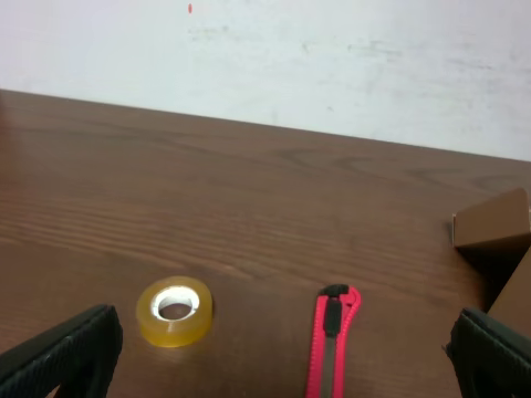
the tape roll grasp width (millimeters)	56
